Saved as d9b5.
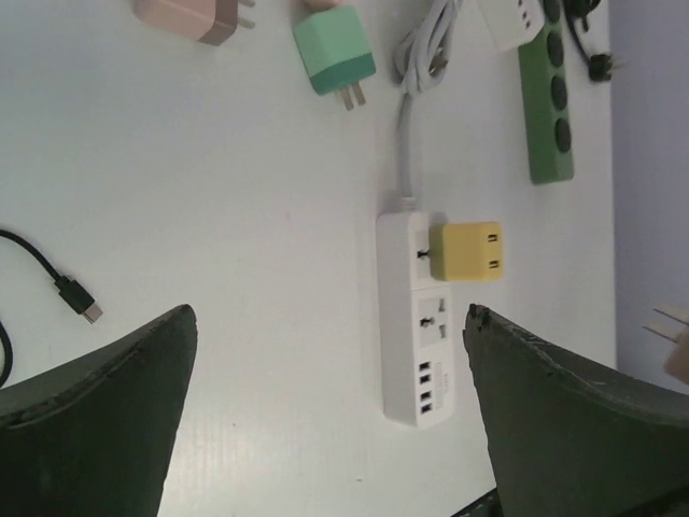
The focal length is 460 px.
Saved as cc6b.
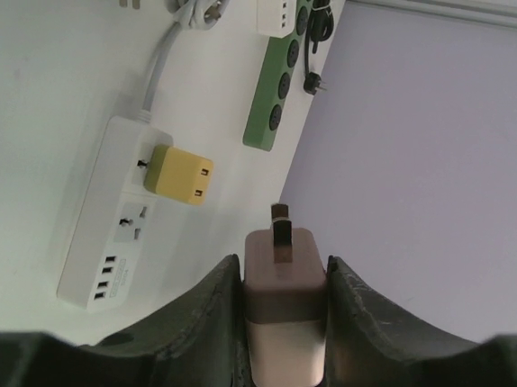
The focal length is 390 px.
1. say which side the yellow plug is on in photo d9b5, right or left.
right
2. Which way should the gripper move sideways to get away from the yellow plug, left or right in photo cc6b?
right
